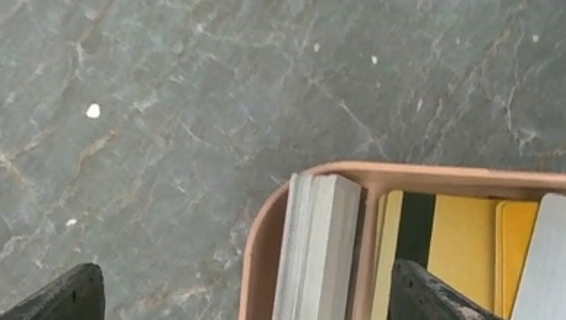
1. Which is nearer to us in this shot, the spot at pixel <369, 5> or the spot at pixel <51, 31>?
The spot at pixel <369, 5>
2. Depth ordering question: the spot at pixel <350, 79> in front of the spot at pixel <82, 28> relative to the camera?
Yes
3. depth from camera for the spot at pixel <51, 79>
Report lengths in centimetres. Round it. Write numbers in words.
Thirty-two centimetres
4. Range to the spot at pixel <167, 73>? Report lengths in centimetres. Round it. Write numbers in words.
Thirty centimetres
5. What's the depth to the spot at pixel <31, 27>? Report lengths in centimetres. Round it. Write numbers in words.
Thirty-two centimetres
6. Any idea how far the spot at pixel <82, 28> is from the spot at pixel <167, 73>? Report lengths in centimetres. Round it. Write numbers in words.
Six centimetres
